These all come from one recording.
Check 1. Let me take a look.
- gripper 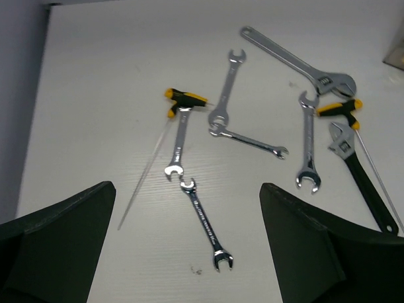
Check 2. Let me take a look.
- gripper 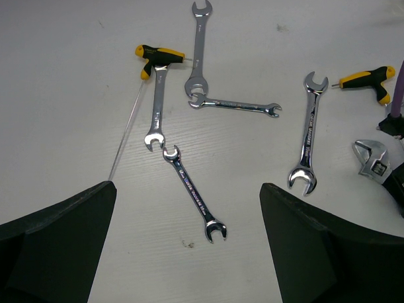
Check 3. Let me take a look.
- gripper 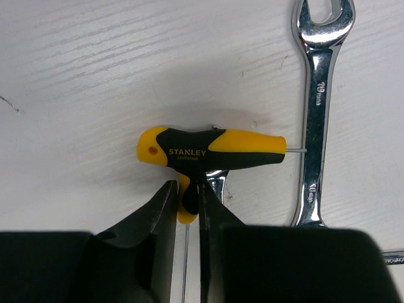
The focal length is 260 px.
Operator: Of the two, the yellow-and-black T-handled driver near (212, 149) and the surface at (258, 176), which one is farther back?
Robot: the surface at (258, 176)
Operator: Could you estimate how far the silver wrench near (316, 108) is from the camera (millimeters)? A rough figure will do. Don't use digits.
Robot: one hundred fifty-two millimetres
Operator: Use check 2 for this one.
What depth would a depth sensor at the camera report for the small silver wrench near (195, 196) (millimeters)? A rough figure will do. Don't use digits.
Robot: three hundred fifty millimetres
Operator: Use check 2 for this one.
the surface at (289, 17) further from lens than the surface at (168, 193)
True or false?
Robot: true
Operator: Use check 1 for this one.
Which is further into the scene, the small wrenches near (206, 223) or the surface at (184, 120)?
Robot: the surface at (184, 120)
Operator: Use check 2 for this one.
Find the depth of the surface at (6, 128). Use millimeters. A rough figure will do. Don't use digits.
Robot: three hundred eighty-seven millimetres
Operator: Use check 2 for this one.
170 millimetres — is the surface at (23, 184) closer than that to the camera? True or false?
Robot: false
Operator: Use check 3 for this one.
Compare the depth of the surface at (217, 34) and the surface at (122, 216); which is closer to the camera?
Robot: the surface at (217, 34)
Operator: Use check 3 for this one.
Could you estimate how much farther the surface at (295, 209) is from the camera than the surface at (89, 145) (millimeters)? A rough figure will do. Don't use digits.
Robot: thirty-two millimetres
